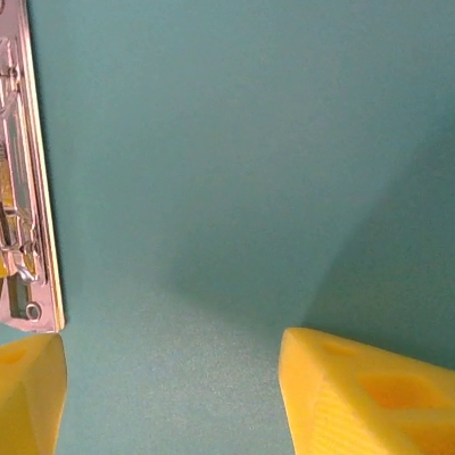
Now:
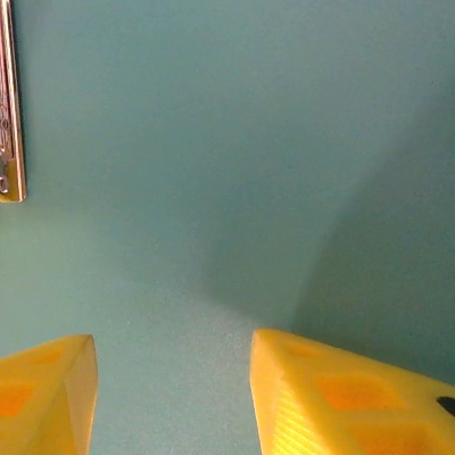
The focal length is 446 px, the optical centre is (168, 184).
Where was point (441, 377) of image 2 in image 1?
on the gripper
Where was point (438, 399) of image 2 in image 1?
on the gripper
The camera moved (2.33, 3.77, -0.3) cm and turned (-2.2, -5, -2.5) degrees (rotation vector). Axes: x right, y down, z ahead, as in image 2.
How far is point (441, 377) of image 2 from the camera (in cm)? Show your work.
Same point in image 1: it moves with the camera, so can't triangulate
Estimated depth ~ 7.7 cm
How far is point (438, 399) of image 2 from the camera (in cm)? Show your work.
Same point in image 1: it moves with the camera, so can't triangulate
Estimated depth ~ 6.2 cm
